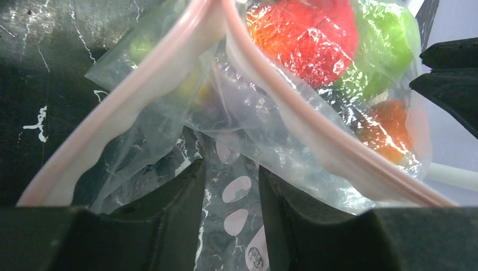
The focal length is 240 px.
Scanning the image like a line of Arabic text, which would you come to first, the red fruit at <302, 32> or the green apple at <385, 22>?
The green apple

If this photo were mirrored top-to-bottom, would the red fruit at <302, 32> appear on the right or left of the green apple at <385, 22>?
Left

